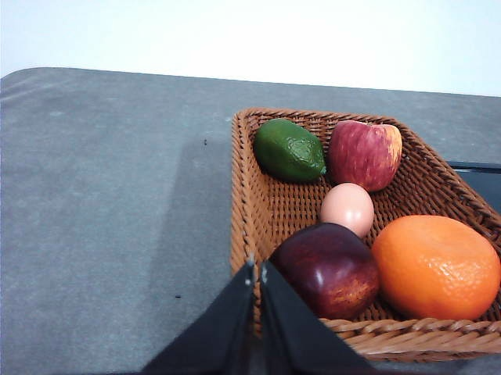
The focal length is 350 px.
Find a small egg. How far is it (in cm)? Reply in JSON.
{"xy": [346, 208], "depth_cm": 28.4}
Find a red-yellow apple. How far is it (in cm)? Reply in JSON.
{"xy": [364, 155], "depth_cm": 33.4}
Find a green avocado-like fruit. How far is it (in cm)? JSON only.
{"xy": [290, 150], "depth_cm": 34.9}
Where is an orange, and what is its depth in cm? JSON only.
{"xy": [436, 266], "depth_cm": 21.0}
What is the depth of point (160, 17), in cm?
63.7
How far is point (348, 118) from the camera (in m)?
0.41
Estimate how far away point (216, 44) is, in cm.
66.9
